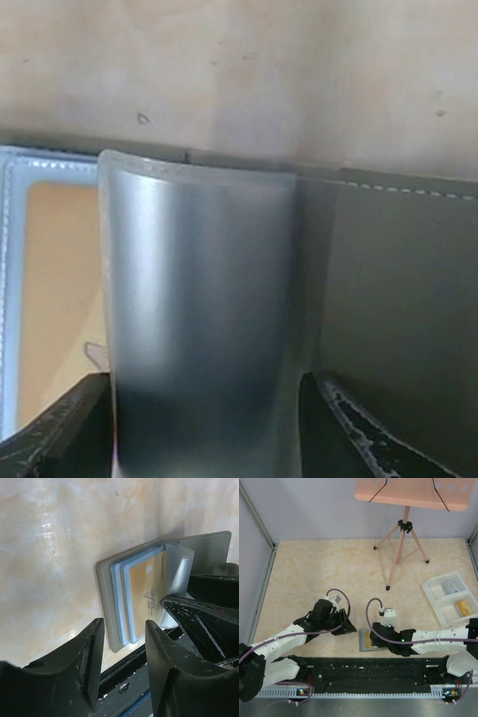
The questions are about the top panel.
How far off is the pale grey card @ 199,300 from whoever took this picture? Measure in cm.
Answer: 12.5 cm.
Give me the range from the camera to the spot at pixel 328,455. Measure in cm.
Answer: 11.1 cm.
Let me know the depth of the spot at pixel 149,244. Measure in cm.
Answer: 12.4 cm.
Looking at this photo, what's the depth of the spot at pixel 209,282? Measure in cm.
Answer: 12.5 cm.
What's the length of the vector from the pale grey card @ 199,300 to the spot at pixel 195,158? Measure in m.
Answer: 0.052 m.
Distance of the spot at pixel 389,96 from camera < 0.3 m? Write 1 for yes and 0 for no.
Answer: 1
